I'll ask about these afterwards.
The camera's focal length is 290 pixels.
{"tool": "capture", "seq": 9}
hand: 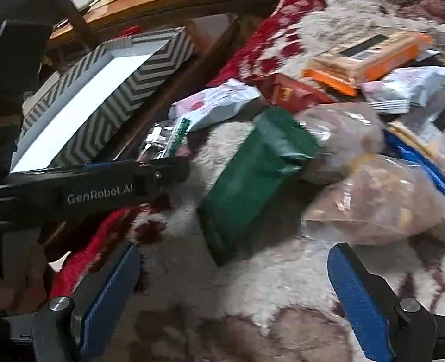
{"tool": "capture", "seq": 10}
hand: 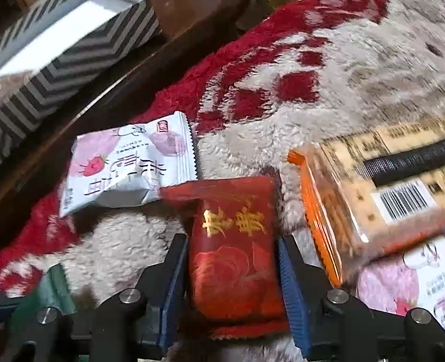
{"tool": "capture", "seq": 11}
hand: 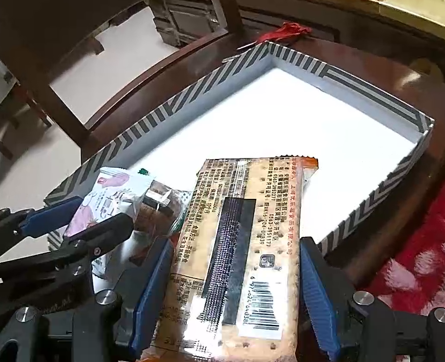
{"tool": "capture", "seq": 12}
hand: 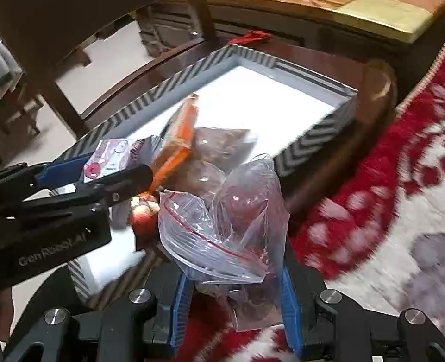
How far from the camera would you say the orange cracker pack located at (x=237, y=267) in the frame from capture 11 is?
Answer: 0.108 m
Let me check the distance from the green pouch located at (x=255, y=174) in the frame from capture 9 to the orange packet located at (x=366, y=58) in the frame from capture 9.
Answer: 0.134 m
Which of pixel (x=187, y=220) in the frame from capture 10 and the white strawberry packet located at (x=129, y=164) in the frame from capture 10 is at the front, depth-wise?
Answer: pixel (x=187, y=220) in the frame from capture 10
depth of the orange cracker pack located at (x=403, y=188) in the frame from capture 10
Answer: 0.099 m
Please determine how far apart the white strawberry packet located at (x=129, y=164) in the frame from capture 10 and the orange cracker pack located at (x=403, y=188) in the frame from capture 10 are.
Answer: 0.126 m
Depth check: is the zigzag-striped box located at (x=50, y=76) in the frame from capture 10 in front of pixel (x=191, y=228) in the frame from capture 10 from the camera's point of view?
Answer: nope
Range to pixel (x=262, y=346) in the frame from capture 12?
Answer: 0.191 m
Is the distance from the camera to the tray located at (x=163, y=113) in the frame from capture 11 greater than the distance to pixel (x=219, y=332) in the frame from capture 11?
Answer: yep
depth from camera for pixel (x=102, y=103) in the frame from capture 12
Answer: 0.475 m
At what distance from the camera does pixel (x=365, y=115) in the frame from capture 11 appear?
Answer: 0.248 m
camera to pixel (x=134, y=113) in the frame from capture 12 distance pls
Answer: 0.373 m
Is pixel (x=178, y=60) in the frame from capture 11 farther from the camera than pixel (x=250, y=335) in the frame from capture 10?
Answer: yep
